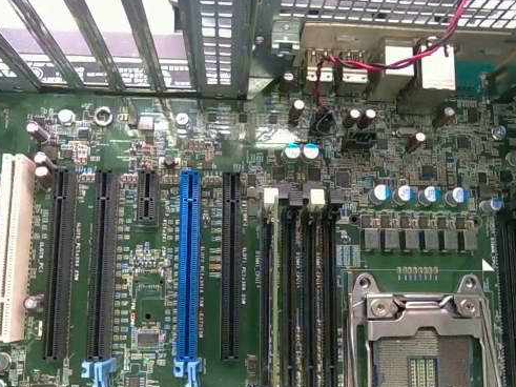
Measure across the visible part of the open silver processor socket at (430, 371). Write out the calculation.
Actual size ≈ 8.0 cm
Opposite edges: (345, 370), (500, 373)
Size in the image = √((500 − 345)² + (373 − 370)²) = 155 px
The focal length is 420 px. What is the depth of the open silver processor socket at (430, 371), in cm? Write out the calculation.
Distance from the camera = focal length × actual size ÷ size in the image = 420 × 8.0 ÷ 155 = 21.7 cm
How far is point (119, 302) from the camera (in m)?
0.201
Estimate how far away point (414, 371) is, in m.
0.204
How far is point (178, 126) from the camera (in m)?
0.214
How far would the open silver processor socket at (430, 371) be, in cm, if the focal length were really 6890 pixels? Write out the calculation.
Distance from the camera = focal length × actual size ÷ size in the image = 6890 × 8.0 ÷ 155 = 355.6 cm
